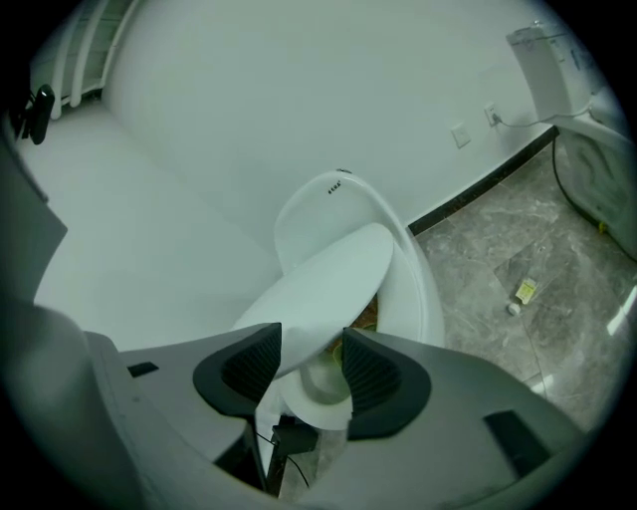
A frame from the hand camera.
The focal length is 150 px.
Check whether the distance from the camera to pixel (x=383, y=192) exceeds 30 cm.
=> yep
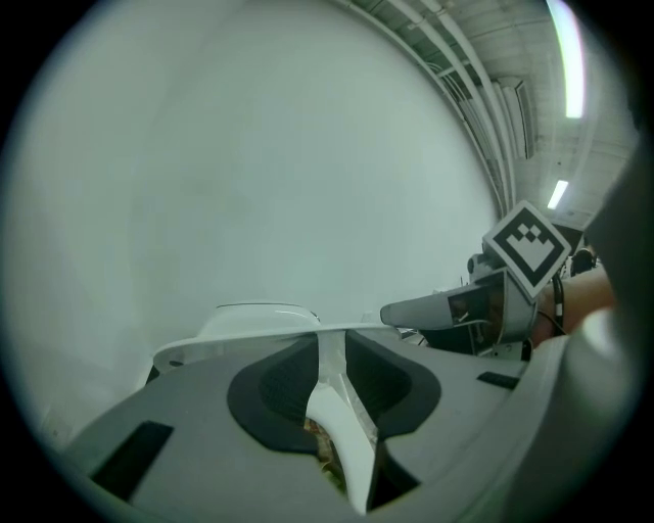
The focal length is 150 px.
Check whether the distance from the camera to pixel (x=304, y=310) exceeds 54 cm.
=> nope
